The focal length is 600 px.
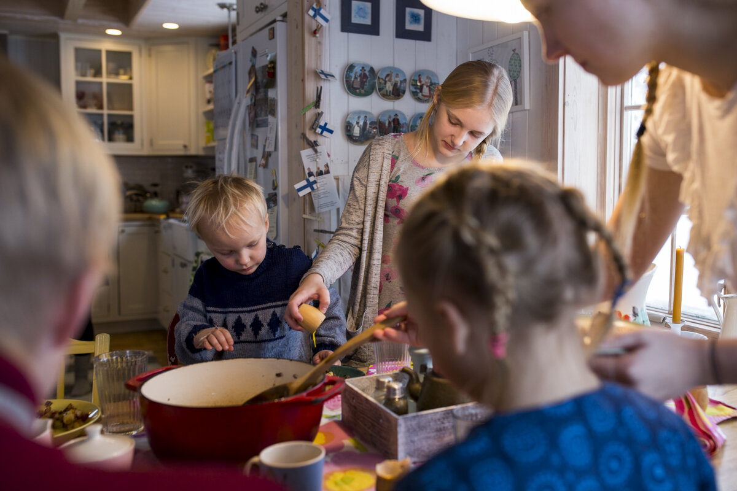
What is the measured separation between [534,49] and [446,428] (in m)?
1.80

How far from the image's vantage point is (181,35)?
518cm

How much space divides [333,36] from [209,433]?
222 centimetres

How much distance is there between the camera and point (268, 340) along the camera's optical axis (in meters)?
1.75

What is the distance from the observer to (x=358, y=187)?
200cm

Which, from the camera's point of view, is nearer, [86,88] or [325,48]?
[325,48]

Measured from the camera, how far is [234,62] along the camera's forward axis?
11.8 feet

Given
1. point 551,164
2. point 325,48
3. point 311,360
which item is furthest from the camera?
point 325,48

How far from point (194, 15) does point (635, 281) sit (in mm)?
4228

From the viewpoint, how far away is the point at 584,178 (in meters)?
2.24

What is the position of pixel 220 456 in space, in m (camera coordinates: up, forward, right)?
(-0.31, 0.88, -0.22)

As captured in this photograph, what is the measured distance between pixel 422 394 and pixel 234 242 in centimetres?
85

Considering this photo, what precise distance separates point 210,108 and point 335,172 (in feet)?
8.97

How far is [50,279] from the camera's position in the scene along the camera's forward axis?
485 mm

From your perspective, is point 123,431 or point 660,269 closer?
point 123,431

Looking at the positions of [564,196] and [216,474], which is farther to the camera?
[564,196]

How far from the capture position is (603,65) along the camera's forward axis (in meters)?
0.85

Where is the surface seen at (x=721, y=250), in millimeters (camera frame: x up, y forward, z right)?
(-6, 801, 469)

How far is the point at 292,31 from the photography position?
2.84 meters

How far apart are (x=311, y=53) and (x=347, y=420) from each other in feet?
6.61

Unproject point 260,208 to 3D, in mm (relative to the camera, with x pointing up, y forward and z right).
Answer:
(107, 1732, -311)

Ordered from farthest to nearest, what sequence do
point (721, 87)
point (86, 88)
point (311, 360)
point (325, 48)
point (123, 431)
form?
point (86, 88) → point (325, 48) → point (311, 360) → point (123, 431) → point (721, 87)

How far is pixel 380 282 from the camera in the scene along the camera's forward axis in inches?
80.7
